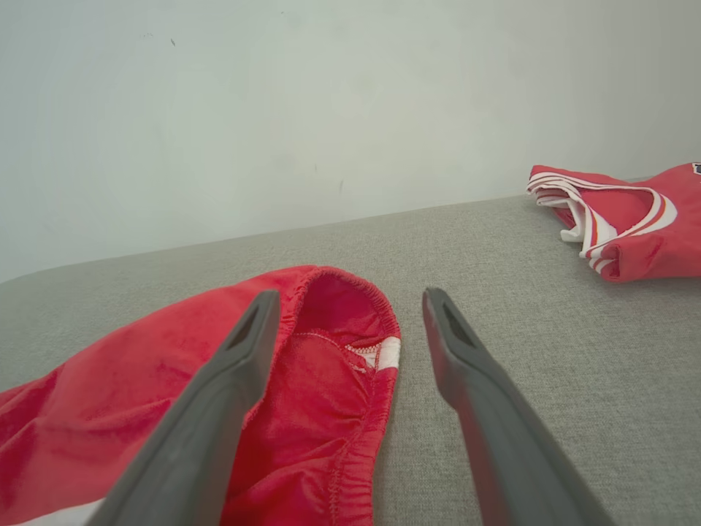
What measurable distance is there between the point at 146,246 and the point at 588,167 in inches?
30.80

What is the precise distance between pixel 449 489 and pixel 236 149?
57.8cm

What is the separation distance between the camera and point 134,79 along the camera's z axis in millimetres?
569

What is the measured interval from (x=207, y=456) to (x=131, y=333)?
0.174 meters

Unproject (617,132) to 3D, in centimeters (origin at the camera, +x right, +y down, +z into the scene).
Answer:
(39.1, -19.2, 51.3)

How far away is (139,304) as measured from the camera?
0.341 m

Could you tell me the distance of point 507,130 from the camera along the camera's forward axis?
53.3 centimetres

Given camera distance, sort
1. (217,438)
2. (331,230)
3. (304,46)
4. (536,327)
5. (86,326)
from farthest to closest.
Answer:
(304,46) > (331,230) > (86,326) > (536,327) > (217,438)

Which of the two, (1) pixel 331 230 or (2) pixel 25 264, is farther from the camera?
(2) pixel 25 264

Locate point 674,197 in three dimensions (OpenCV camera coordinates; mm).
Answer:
(251, -51, 264)

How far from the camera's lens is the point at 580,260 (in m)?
0.265

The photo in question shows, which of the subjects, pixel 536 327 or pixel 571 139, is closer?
pixel 536 327

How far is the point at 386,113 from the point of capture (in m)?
0.546

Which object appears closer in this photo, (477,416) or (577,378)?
(477,416)

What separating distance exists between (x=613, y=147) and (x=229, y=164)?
0.598m

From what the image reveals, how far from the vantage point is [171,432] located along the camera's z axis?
0.063 meters

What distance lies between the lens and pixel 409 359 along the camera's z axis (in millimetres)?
216

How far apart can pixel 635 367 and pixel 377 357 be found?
0.140 metres

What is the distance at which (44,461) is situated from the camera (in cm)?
18.1

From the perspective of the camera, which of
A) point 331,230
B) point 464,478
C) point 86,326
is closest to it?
point 464,478

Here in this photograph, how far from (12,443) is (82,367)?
56mm

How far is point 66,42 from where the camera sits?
556mm

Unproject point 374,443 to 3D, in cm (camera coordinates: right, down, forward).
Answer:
(1.1, 7.9, 15.1)
